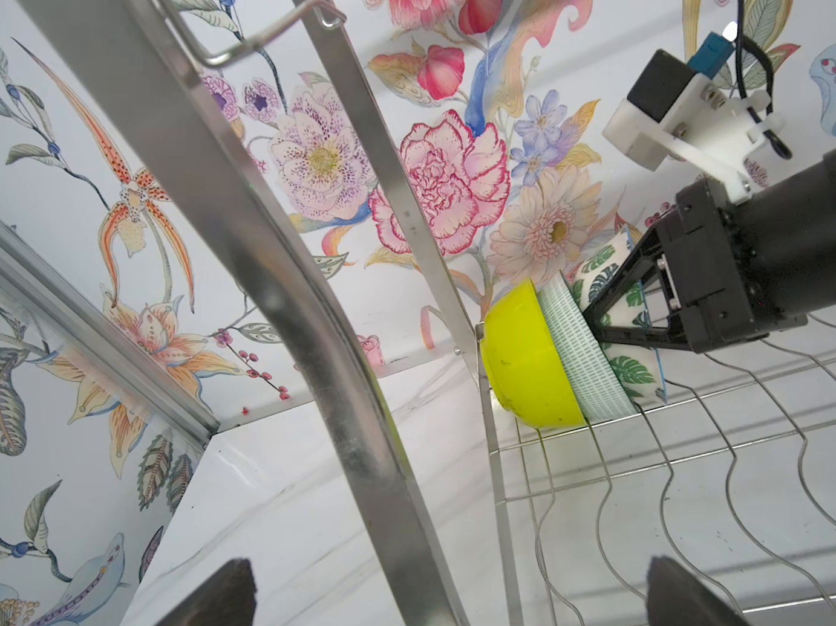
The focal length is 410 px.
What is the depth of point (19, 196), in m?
0.414
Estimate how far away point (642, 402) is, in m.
0.277
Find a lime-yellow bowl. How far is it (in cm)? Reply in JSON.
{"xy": [519, 353], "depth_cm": 26.6}
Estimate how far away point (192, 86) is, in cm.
9.2
